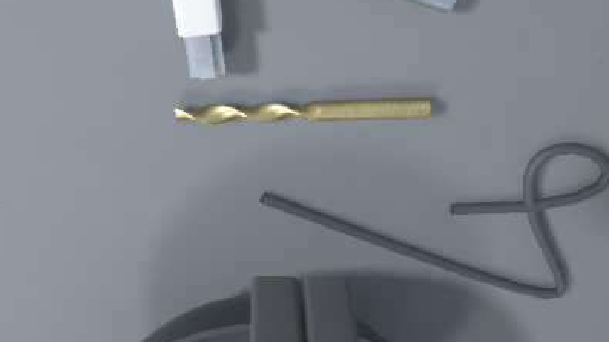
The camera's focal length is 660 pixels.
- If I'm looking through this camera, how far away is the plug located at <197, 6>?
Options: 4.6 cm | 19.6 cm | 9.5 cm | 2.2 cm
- 19.6 cm
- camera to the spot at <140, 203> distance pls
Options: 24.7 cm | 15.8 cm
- 24.7 cm
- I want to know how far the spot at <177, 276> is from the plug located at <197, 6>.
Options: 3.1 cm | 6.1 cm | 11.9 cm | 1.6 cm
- 11.9 cm
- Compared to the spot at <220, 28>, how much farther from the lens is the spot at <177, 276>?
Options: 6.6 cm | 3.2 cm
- 6.6 cm
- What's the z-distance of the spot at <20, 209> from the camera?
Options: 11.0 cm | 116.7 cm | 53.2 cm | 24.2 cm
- 24.2 cm
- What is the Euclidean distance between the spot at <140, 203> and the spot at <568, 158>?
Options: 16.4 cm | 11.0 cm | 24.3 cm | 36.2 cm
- 16.4 cm
